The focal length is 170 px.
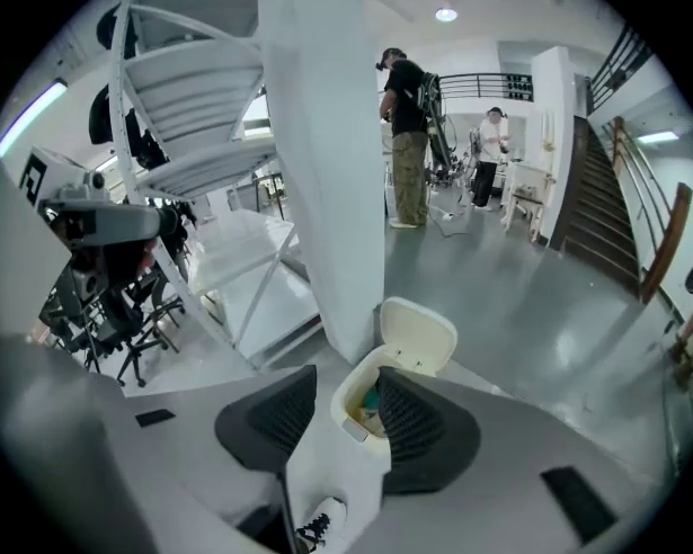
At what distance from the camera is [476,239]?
4.565 feet

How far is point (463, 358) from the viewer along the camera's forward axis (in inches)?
21.89

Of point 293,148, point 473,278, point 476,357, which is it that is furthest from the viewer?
point 473,278

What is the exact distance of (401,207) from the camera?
1.665m

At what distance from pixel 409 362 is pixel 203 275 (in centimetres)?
87.8

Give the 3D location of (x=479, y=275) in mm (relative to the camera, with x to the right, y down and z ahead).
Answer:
(882, -13, 958)

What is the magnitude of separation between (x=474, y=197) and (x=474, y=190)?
0.119m

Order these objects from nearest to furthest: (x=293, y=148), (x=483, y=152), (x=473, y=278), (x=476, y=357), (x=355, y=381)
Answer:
1. (x=293, y=148)
2. (x=355, y=381)
3. (x=476, y=357)
4. (x=473, y=278)
5. (x=483, y=152)

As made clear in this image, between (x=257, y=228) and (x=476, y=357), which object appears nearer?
(x=476, y=357)

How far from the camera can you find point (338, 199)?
43.7cm

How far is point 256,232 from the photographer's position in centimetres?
97.8

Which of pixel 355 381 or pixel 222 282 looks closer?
pixel 355 381

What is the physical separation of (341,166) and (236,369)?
1.270 m

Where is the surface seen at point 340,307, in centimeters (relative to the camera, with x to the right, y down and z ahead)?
(-2.2, 11.8, 63.6)

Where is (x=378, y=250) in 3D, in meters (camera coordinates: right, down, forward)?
(0.123, -0.104, 0.652)

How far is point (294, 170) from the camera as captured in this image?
1.423 feet

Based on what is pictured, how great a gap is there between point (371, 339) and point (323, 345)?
31.6 centimetres

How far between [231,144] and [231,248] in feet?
1.847

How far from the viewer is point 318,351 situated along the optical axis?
1.012 metres

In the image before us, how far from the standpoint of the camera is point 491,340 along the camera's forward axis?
59.0 cm

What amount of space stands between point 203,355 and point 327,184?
4.900 feet

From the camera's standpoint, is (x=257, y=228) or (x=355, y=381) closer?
(x=355, y=381)

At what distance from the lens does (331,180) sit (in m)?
0.399
